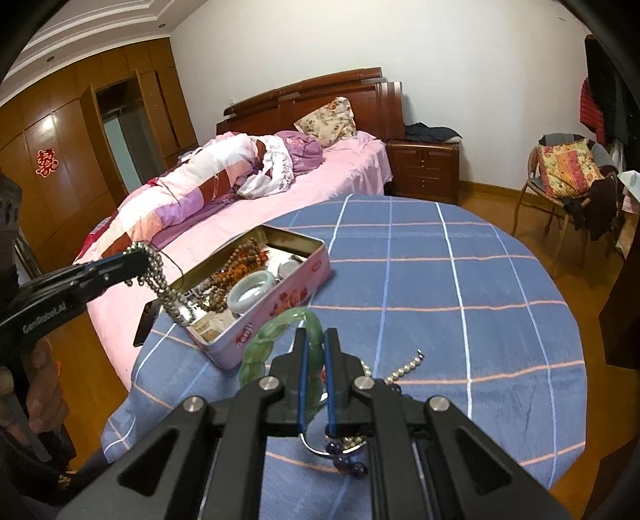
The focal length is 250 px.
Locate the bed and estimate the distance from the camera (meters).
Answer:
(340, 180), 1.116 meters

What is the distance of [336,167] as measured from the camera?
4.165ft

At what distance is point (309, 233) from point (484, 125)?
196.2 cm

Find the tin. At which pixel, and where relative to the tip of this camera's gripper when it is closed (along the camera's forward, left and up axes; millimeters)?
[280, 296], offset (146, 37, 11)

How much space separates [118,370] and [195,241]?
0.56m

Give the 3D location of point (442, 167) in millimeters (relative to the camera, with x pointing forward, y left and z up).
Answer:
(1417, -903, 740)

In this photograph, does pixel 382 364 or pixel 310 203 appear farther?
pixel 310 203

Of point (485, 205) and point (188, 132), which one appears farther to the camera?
point (188, 132)

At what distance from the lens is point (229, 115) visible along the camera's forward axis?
7.661ft

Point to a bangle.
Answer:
(252, 294)

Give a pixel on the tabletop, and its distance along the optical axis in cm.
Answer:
(440, 280), 28.0 cm

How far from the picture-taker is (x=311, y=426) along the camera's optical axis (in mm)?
185

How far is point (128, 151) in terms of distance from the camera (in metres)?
2.50

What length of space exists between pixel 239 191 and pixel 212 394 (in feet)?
3.47

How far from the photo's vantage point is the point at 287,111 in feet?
6.06

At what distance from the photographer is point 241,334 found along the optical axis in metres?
0.24

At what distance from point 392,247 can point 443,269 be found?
0.09 metres

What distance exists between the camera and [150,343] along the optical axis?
0.28m

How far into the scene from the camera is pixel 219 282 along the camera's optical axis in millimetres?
342

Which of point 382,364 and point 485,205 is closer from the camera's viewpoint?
point 382,364

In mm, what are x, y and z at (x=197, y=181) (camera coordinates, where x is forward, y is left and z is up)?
(954, 511, 408)
